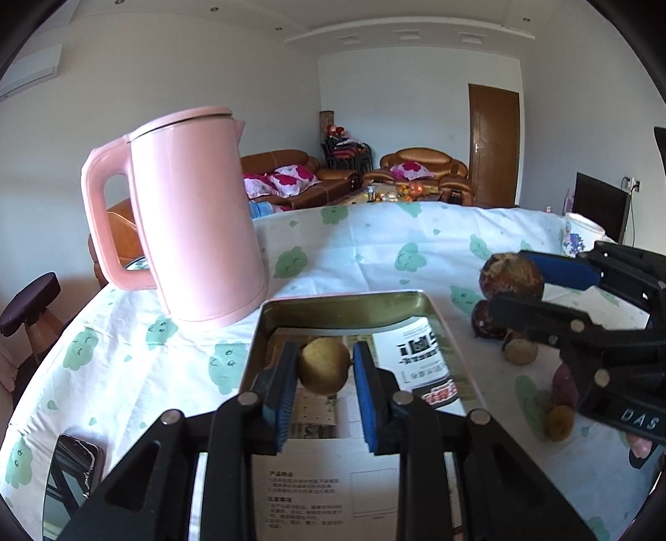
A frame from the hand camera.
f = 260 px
In this photo, of the open tin near (346,308) and pixel (403,97), the more distant one is pixel (403,97).
Checking pixel (162,291) against pixel (462,102), the one with less depth is pixel (162,291).
The depth of pixel (499,225) is 42 cm.
Along the camera's viewing axis, pixel (436,172) is 328 cm out.
Comparing pixel (280,110) and pixel (281,379), the more distant object is pixel (280,110).
